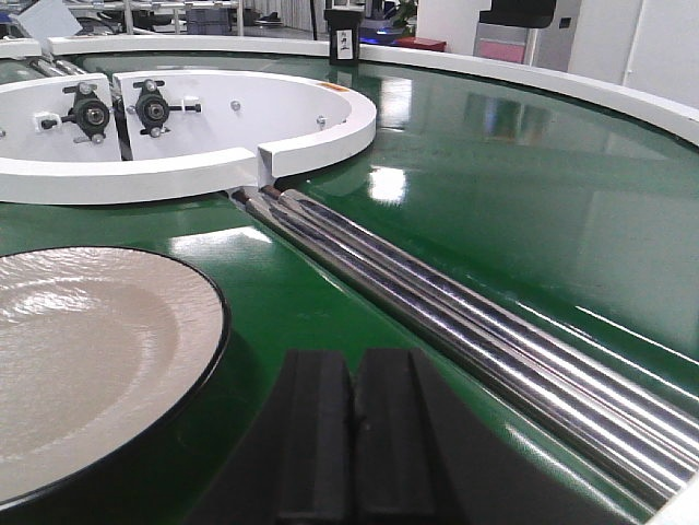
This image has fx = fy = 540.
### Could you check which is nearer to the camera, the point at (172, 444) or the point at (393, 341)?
Looks like the point at (172, 444).

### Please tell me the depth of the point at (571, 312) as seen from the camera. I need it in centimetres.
42.5 centimetres.

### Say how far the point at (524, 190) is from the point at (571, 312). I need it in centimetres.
That's roughly 26.4 centimetres.

